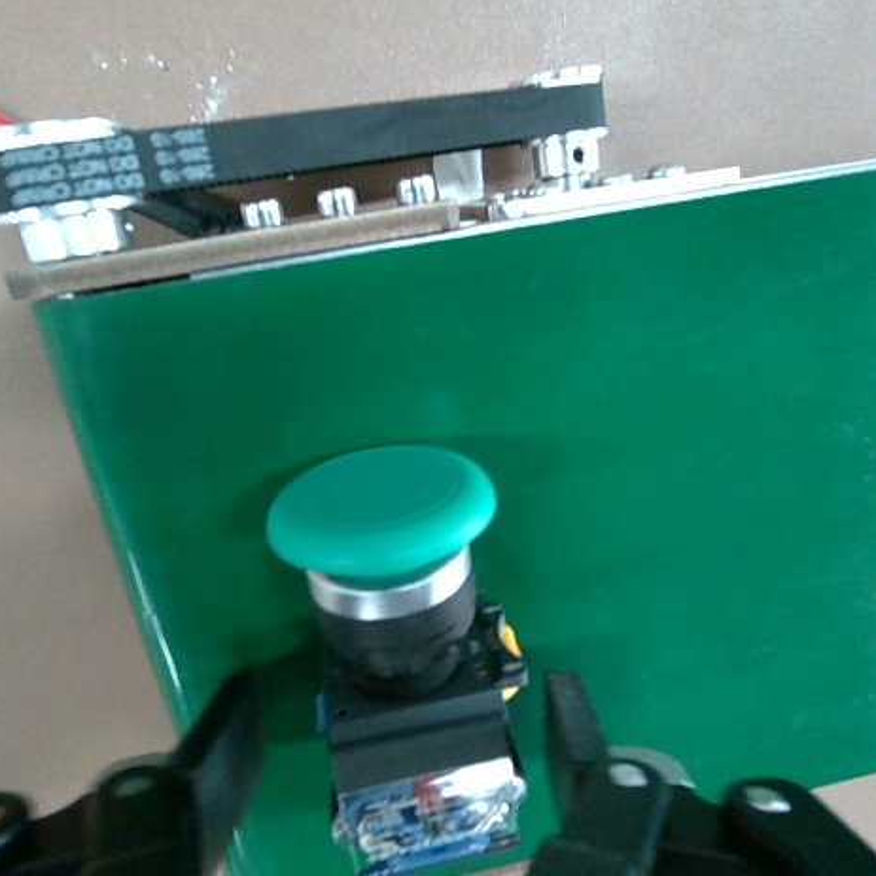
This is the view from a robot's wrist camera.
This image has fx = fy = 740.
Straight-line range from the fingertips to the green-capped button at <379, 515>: 5.9 cm.
